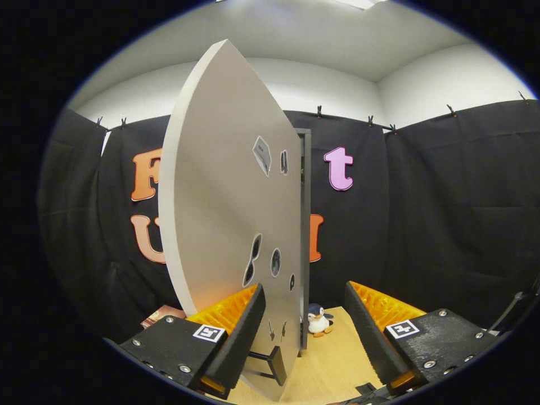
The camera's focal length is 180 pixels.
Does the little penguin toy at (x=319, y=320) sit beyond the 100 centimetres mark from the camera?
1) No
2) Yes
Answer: 1
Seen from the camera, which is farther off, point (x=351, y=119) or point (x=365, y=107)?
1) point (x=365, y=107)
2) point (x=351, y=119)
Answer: 1
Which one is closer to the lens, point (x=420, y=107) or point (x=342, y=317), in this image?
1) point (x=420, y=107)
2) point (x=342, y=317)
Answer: 2
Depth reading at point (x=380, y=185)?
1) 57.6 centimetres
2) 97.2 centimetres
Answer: 2
